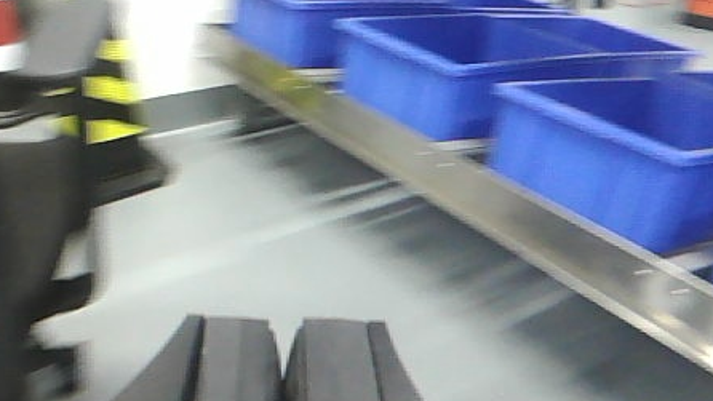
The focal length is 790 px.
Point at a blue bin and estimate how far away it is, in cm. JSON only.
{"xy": [426, 71], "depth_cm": 158.3}
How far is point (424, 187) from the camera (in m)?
1.579
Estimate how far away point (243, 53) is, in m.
2.041
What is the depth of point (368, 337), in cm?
11.7
